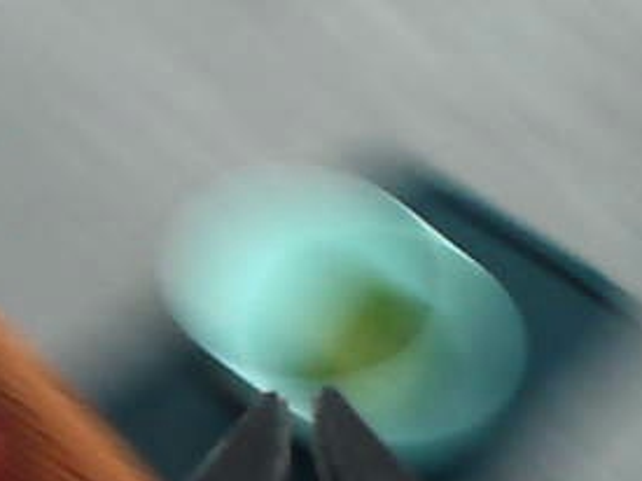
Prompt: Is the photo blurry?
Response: Yes, the photo is blurred.

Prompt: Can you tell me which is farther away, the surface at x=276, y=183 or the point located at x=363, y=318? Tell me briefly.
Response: The surface at x=276, y=183, by depth.

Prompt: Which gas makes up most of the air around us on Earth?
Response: Nitrogen

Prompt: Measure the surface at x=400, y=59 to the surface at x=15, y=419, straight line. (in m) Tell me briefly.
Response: ~0.384 m

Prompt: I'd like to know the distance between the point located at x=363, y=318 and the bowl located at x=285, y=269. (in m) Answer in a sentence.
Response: It comes to 0.052 m.

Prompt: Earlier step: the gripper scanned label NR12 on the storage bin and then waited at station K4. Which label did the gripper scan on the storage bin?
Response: NR12

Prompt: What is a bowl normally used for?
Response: A bowl is normally used for holding food or liquids.

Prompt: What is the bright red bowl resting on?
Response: The bowl is not red but pale turquoise, and it rests on something dark blue.

